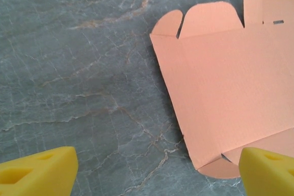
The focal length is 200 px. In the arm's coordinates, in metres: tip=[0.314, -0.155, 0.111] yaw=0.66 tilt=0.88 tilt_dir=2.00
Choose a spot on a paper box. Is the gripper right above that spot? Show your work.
Paper box: at (244, 87)
Going straight down, the gripper lands at: (131, 161)
Error right in the picture ≈ 0.134 m
Error up in the picture ≈ 0.083 m
Picture right, in the arm's axes = (cos(yaw), sin(yaw)) = (cos(0.66), sin(0.66)) = (0.790, 0.613)
Picture up, in the arm's axes = (-sin(yaw), cos(yaw)) = (-0.613, 0.790)
Move = error right × picture right + error up × picture up = 0.134 × (0.790, 0.613) + 0.083 × (-0.613, 0.790) = (0.055, 0.148) m
New position = tip + move = (0.314, -0.155) + (0.055, 0.148) = (0.369, -0.007) m
Length of the move = √(0.055² + 0.148²) = 0.158 m
Lined up (within 0.02 m)? 0.158 ≥ 0.02, so no
